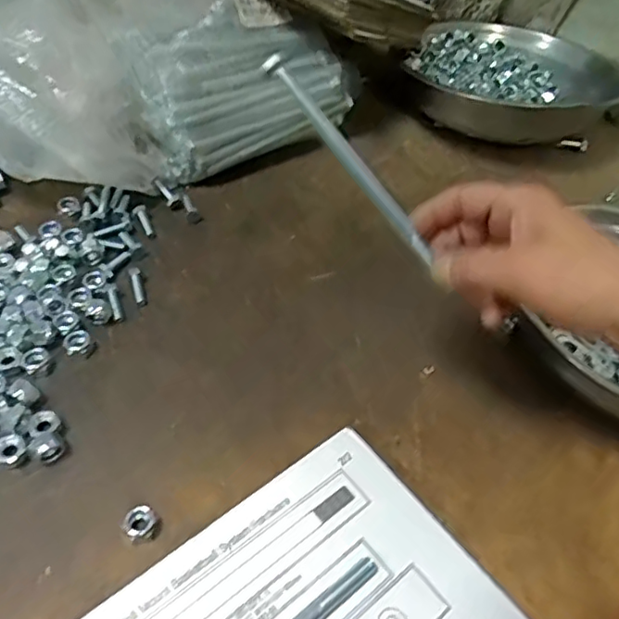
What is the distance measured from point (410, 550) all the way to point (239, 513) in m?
0.103

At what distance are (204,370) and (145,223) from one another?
0.158 m

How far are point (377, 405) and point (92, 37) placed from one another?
1.331 ft

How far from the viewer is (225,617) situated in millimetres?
317

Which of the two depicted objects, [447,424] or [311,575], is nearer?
[311,575]

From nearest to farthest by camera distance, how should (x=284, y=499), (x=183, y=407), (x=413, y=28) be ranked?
(x=284, y=499) < (x=183, y=407) < (x=413, y=28)

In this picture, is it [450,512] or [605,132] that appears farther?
[605,132]

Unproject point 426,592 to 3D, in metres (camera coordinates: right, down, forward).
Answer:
(0.065, 0.158, 0.337)

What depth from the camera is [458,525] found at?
38.5cm

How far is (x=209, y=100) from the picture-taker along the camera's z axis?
1.778ft

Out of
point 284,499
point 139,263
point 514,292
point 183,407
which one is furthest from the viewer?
point 139,263

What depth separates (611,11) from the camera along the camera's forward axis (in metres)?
0.699

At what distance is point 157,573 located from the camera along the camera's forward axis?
33.0cm

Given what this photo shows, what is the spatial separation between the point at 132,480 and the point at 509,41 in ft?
2.271

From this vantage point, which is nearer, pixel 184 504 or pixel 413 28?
pixel 184 504

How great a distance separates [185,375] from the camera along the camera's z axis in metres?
0.434

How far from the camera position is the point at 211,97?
54.3 centimetres

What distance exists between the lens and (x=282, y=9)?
1.905 feet

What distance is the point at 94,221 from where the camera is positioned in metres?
0.514

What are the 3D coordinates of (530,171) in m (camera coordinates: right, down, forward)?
(0.233, -0.145, 0.638)

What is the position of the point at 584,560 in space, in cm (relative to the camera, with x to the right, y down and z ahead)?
(16.9, 15.4, 37.2)

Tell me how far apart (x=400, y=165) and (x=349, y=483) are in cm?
36.3

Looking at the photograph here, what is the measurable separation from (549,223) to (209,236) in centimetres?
30.1
